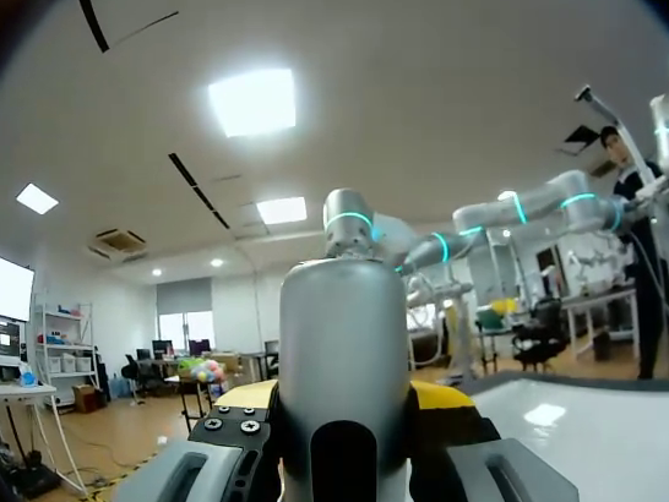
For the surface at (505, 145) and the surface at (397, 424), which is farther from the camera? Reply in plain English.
the surface at (505, 145)

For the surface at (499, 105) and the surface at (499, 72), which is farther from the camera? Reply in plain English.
the surface at (499, 105)

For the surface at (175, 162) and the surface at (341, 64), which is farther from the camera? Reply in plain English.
the surface at (175, 162)

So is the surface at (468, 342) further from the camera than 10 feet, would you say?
no

